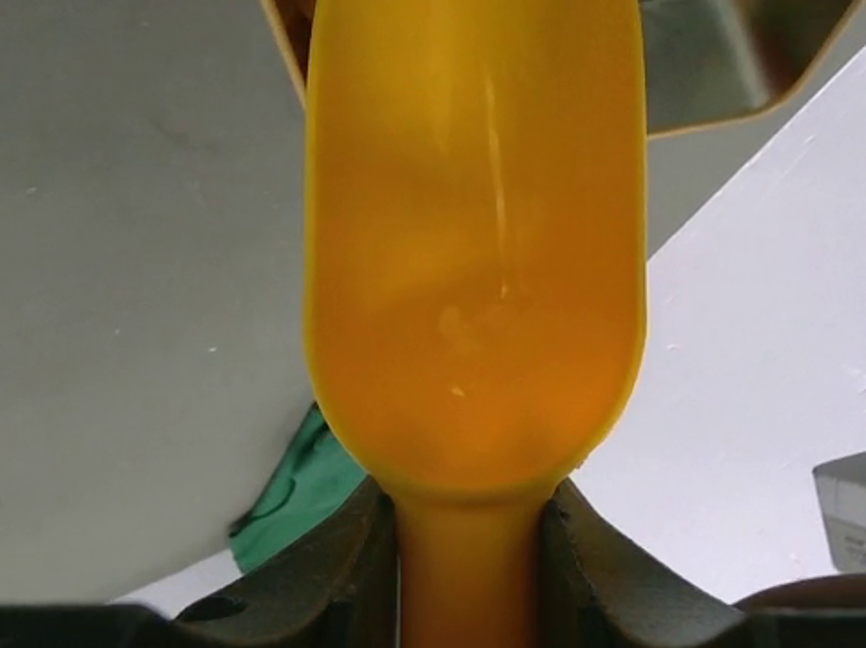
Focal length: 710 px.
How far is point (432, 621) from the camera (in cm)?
11.1
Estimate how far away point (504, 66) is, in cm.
10.2
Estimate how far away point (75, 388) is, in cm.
26.6
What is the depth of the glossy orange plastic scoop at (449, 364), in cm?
10.7
